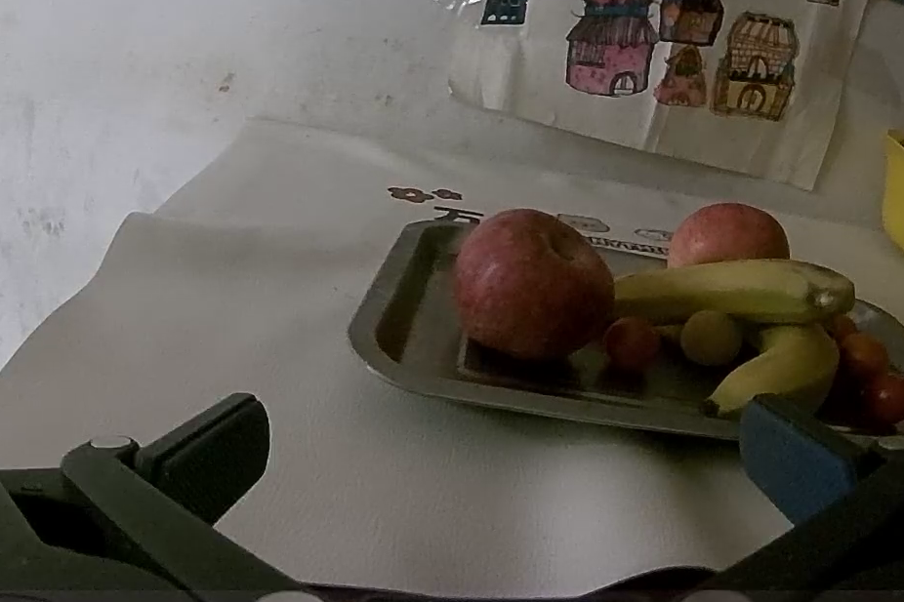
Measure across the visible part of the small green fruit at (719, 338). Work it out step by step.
Real size ≈ 3.1 cm
Opposite edges: (678, 338), (743, 338)
Size in the image = 743 - 678 = 65 px
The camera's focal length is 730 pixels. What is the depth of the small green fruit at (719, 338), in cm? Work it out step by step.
Distance = focal length × real size / size in the image = 730 × 3.1 / 65 = 34.8 cm
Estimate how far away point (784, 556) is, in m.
0.069
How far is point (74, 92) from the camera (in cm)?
62.7
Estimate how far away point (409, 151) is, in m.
0.628
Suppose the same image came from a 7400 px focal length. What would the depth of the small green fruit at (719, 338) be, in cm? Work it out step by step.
Distance = focal length × real size / size in the image = 7400 × 3.1 / 65 = 352.9 cm
